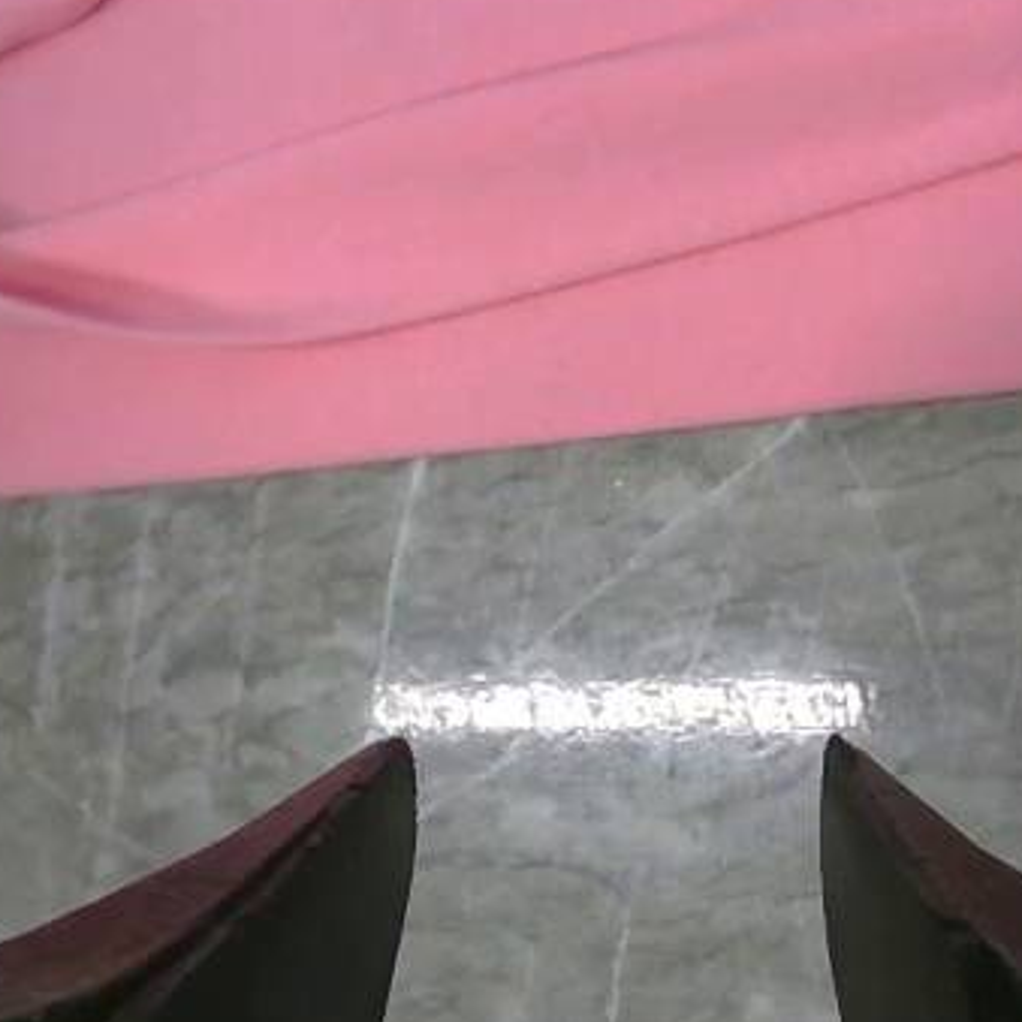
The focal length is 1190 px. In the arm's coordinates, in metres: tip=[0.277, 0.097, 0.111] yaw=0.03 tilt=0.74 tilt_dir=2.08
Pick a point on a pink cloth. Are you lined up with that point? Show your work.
Pink cloth: at (58, 194)
Going straight down, the gripper lands at: (829, 608)
Gap right in the image: about -0.190 m
Gap up in the image: about 0.089 m
Image right, in the arm's axes = (cos(yaw), sin(yaw)) = (cos(0.03), sin(0.03)) = (1.000, 0.030)
Image up, in the arm's axes = (-sin(yaw), cos(yaw)) = (-0.030, 1.000)
Move = gap right * image right + gap up * image up = -0.190 * (1.000, 0.030) + 0.089 * (-0.030, 1.000) = (-0.193, 0.083) m
Goal = tip + move = (0.277, 0.097) + (-0.193, 0.083) = (0.084, 0.180) m
Distance to move = sqrt((-0.193)^2 + 0.083^2) = 0.210 m
Lined up (within 0.02 m)? 0.210 >= 0.02, so no
